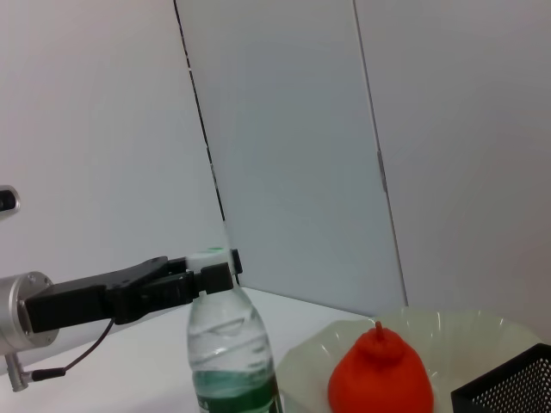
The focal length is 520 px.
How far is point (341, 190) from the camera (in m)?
0.666
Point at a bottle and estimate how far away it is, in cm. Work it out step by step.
Location: (230, 360)
Edge pixels: (188, 360), (269, 345)
Apparent span = √((269 - 188)² + (360 - 345)²) = 82 px
Real span ≈ 5.8 cm
Depth = focal length · real span / apparent span = 520 · 5.8 / 82 = 36.8 cm
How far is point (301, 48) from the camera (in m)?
0.661
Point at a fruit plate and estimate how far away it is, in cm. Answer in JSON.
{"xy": [460, 346], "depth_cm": 47.7}
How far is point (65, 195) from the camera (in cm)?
79.0
